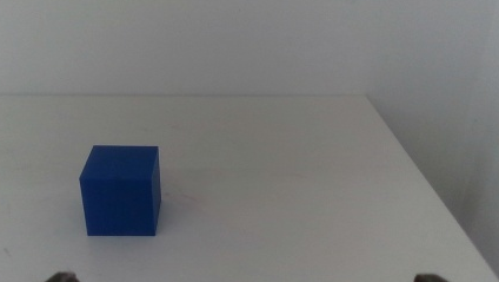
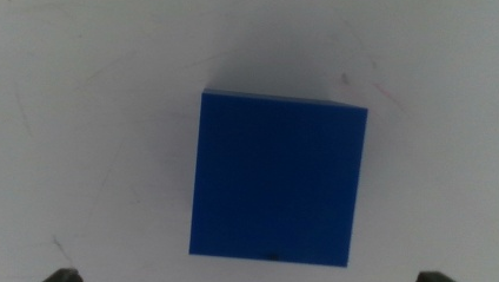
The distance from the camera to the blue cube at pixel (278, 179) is 167 millimetres.
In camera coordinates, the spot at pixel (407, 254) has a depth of 225 millimetres.
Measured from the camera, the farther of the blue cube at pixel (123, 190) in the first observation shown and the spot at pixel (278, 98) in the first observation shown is the spot at pixel (278, 98) in the first observation shown.
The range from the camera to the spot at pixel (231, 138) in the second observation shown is 165 millimetres.
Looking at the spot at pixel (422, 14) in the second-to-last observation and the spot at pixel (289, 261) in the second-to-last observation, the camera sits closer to the spot at pixel (289, 261) in the second-to-last observation.
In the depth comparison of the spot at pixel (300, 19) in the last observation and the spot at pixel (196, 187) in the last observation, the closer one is the spot at pixel (196, 187) in the last observation.
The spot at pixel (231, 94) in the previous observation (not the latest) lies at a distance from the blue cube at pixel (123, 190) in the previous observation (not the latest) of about 312 millimetres.
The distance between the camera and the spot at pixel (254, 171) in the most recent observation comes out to 166 millimetres.
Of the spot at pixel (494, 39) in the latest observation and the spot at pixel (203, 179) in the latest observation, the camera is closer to the spot at pixel (203, 179) in the latest observation.
